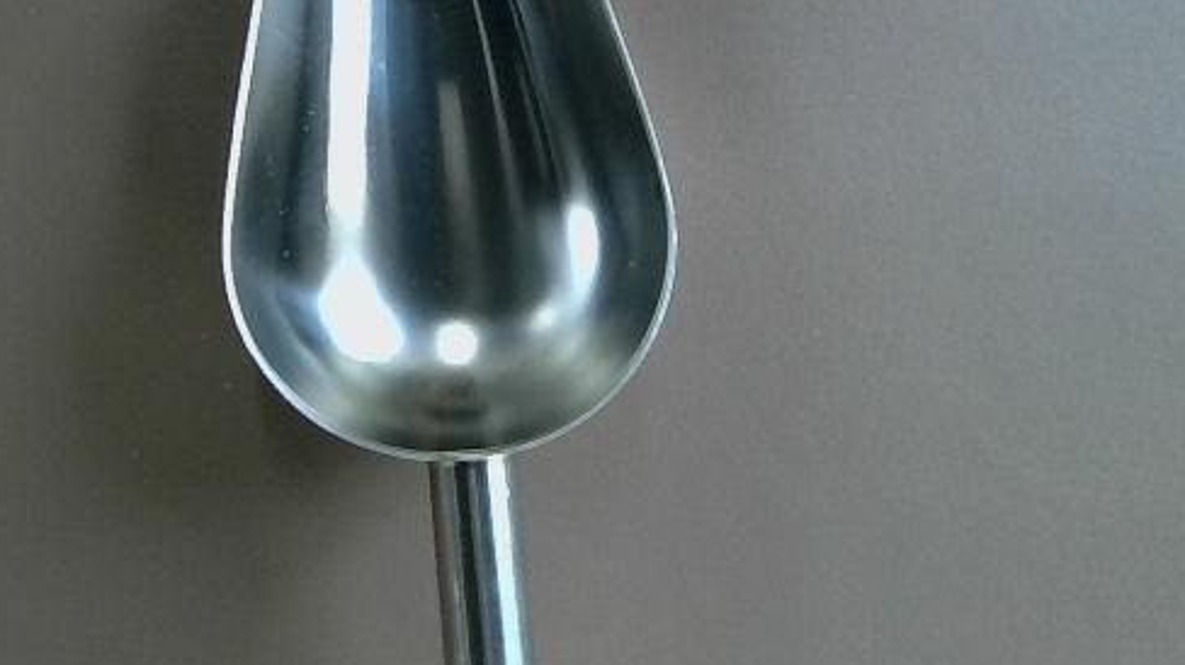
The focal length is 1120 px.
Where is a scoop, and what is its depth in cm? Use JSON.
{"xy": [450, 226], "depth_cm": 25.6}
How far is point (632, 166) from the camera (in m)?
0.253
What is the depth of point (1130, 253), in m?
0.285
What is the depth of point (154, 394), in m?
0.282
